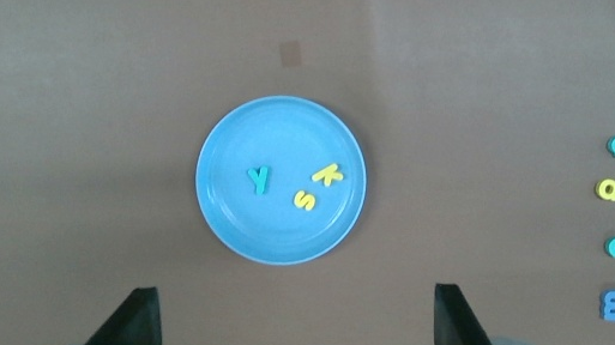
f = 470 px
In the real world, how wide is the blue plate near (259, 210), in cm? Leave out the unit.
19.7

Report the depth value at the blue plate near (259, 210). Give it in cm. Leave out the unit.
55.7

